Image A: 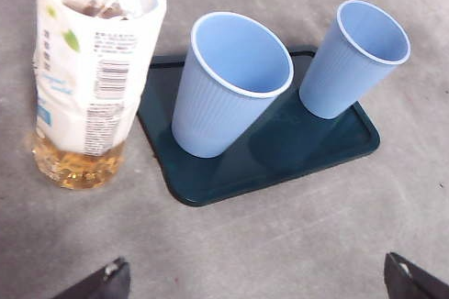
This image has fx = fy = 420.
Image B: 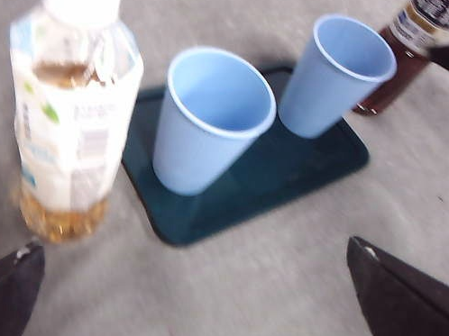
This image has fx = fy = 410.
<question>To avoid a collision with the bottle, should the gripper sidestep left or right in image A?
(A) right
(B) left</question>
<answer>A</answer>
